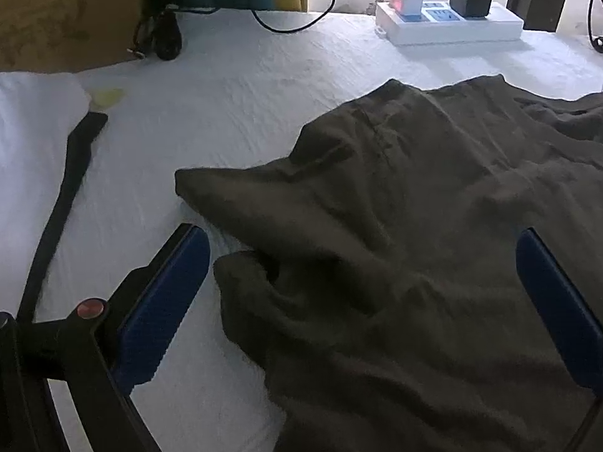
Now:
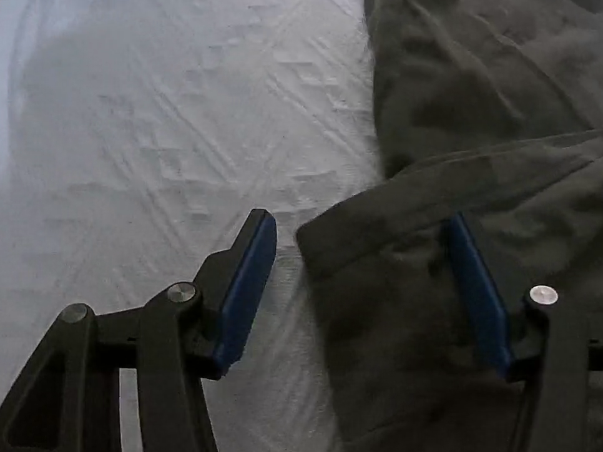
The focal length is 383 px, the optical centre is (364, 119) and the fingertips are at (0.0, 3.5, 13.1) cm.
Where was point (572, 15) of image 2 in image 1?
[561, 145]
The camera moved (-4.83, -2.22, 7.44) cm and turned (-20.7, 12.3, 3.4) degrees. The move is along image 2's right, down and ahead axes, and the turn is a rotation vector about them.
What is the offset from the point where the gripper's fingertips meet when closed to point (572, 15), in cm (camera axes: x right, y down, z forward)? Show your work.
In image 1: (561, 145)
Lens distortion: too large to triangulate
Depth ≈ 23.5 cm
Right of the camera ≈ 14.7 cm
Down from the camera ≈ -7.3 cm
From the fingertips = (right, down, depth) - fingertips = (14.7, -7.3, 23.5) - (0.0, 3.5, 13.1) = (14.7, -10.8, 10.4) cm
If I closed now, would that point be between the fingertips? no
